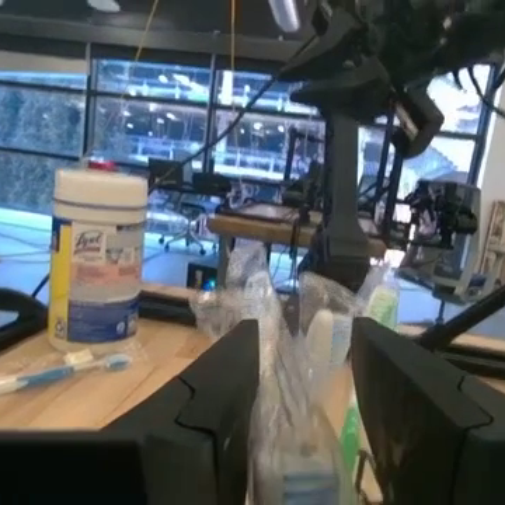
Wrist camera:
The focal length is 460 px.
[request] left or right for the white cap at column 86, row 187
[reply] Looks like left.
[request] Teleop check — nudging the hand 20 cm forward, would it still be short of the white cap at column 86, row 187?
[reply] yes
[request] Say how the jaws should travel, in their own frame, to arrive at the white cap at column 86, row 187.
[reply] Move the gripper 21.0 cm left, 4.2 cm down and 39.4 cm forward.
